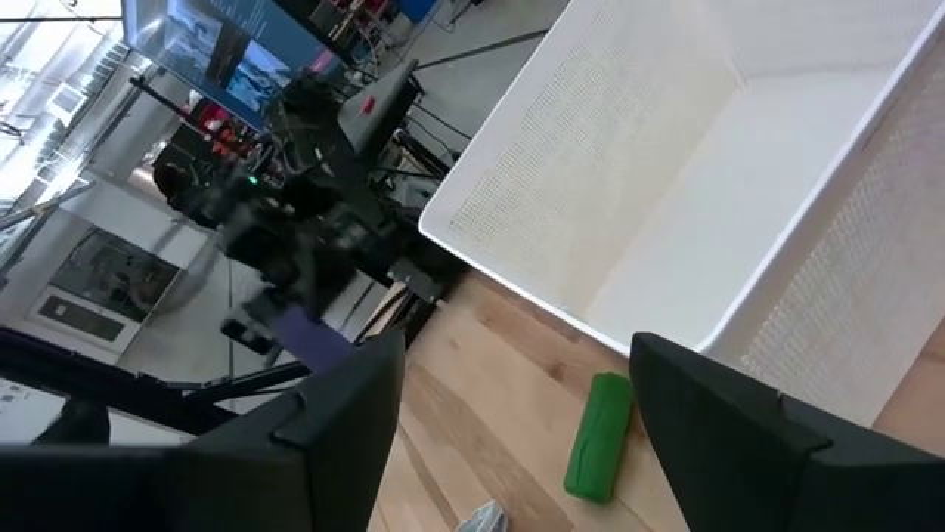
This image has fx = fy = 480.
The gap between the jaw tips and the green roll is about 33 cm.
